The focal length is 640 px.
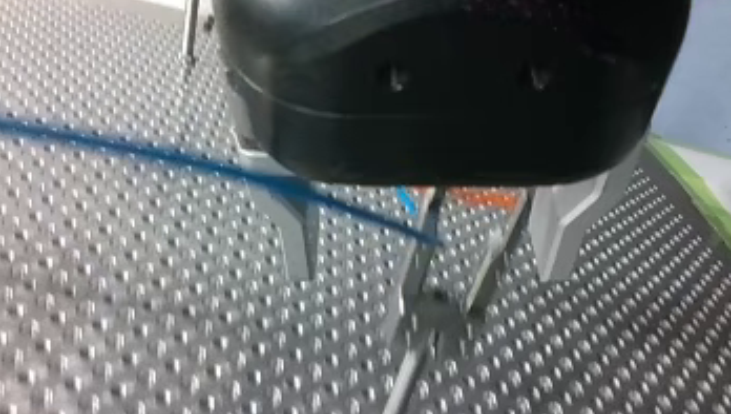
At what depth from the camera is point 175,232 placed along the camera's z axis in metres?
0.407

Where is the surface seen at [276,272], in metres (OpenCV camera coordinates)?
(-0.056, 0.041, 0.398)

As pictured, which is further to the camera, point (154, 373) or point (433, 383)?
point (433, 383)

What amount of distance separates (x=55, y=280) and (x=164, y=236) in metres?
0.072

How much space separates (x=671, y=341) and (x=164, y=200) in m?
0.367

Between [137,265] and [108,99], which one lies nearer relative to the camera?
[137,265]

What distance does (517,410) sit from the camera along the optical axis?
35.0cm

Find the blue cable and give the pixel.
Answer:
(137, 150)

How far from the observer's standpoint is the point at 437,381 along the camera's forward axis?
35.5 cm

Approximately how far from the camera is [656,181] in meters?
0.711

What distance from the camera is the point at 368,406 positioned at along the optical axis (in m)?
0.327

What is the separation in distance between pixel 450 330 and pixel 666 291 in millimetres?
372

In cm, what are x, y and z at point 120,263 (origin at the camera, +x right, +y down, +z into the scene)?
(-14.1, 3.3, 37.1)

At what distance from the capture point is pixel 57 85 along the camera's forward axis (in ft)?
1.746

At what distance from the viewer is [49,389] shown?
0.288 m

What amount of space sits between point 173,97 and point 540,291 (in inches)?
13.88

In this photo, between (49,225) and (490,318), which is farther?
(490,318)

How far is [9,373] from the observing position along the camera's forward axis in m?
0.290
